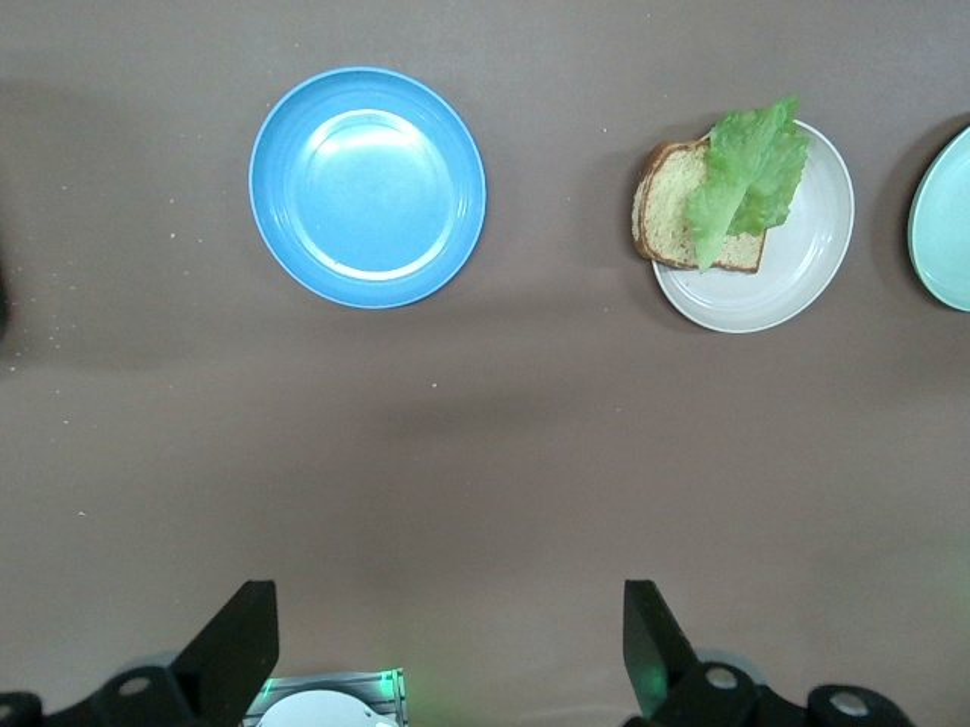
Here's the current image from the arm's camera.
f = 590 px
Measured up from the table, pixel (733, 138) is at 4.9 cm.
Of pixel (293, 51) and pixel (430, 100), pixel (430, 100) is higher.
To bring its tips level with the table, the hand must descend 41.7 cm.
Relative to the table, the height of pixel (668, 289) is 2.1 cm.
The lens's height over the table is 55.3 cm.
